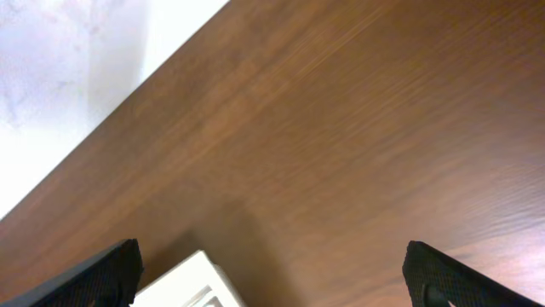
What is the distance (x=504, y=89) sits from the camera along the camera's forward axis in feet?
0.933

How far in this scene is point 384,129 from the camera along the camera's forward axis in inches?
12.60

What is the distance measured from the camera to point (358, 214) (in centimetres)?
33.2

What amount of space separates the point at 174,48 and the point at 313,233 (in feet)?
1.016

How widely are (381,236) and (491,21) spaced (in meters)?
0.259

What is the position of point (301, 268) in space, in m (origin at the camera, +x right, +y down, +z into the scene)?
(0.040, 0.149, 0.356)

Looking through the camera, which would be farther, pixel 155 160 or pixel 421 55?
pixel 155 160

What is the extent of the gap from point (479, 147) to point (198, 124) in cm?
34.1

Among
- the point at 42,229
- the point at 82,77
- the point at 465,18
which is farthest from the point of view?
the point at 42,229

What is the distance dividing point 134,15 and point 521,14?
0.401m

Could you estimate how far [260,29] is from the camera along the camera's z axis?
362mm

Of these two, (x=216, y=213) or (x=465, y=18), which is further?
(x=216, y=213)

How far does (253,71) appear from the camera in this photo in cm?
36.6

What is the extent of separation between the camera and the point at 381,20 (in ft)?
1.041

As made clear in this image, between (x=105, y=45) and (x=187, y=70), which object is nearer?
(x=105, y=45)

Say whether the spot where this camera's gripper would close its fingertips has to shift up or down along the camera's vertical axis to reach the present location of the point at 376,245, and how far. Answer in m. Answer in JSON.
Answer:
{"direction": "down", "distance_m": 0.075}

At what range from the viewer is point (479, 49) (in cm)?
29.0

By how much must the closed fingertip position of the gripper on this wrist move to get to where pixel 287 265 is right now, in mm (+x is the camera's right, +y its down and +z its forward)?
(23, 113, 266)

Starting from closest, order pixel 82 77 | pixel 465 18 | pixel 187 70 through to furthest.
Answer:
pixel 465 18 → pixel 82 77 → pixel 187 70

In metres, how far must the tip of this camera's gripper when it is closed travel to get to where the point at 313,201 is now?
0.260

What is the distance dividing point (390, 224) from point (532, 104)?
7.40 inches

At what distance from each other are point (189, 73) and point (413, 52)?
0.290 metres

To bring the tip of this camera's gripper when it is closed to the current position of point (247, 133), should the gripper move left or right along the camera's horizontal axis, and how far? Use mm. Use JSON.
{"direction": "left", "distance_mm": 30}

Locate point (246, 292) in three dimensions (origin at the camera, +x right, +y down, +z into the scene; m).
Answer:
(-0.032, 0.194, 0.380)

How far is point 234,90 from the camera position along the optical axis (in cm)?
37.5

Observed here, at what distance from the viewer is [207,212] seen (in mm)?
394

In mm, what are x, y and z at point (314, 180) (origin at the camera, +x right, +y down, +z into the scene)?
(56, 35, 346)
